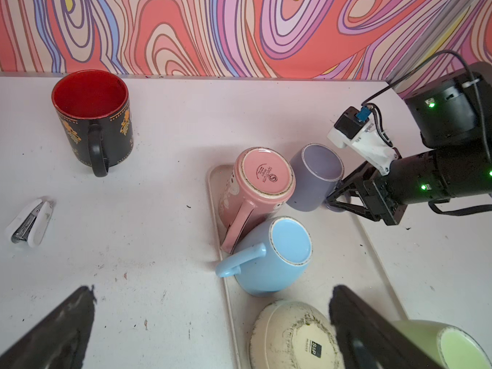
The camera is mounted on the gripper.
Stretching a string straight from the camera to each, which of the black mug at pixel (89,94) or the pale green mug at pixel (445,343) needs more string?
the black mug
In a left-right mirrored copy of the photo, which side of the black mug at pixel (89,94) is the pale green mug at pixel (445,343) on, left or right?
left
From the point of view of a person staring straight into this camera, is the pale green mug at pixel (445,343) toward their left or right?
left
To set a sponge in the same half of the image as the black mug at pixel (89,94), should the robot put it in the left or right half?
left
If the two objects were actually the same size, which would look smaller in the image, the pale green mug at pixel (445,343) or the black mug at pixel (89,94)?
the black mug
